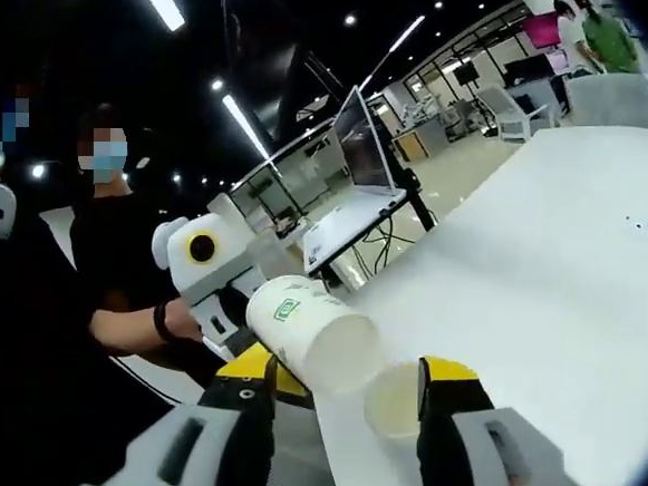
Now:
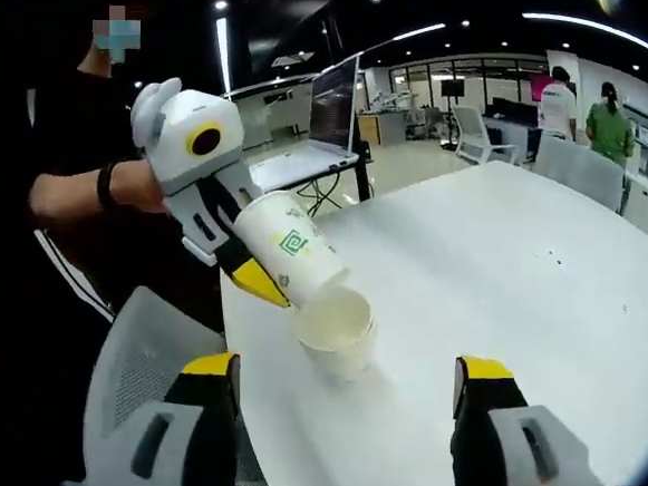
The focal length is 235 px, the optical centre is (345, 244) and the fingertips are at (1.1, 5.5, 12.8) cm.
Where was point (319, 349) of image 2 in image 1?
[384, 424]
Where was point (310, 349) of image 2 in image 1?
[374, 425]
